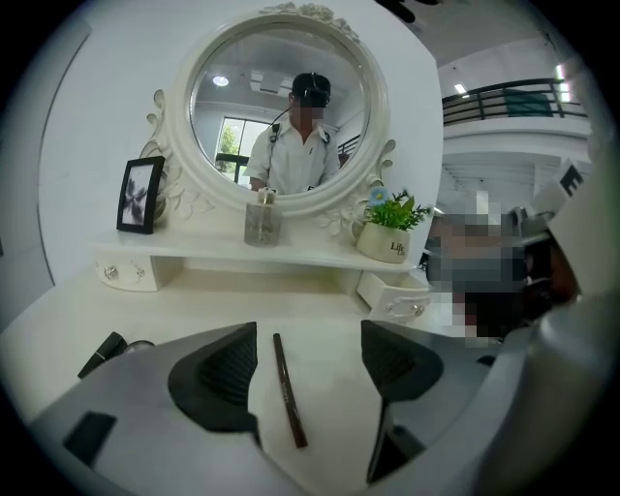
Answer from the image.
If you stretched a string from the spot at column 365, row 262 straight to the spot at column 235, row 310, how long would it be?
About 25.6 cm.
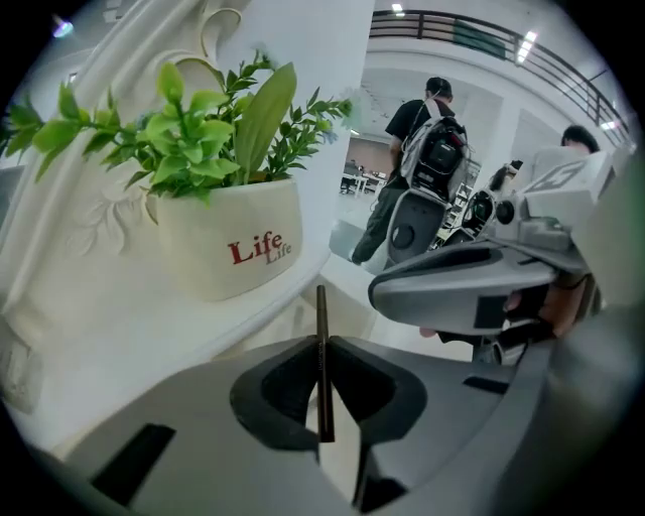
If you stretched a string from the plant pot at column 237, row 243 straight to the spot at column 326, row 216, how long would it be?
About 40.9 cm.
